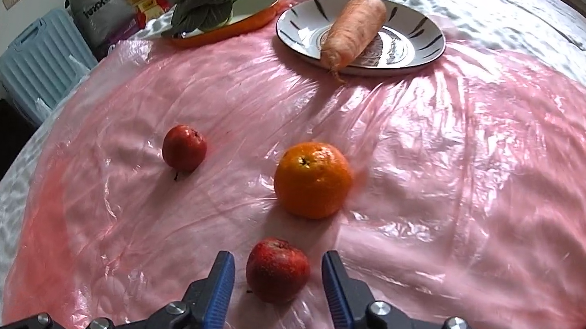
(1) Is the red apple closer to the camera or farther from it than the striped plate at (423, 42)?
[a] closer
[b] farther
Solution: [a]
(2) To reach the orange tray at (241, 22) in this image, which way should the red apple go vertically?
[a] up
[b] down
Solution: [a]
(3) Is the red apple sitting left or right of the striped plate at (423, 42) in the photo?
[a] right
[b] left
Solution: [b]
(4) which way does the orange tray at (241, 22) need to move to get to the carrot? left or right?
[a] left
[b] right
Solution: [b]
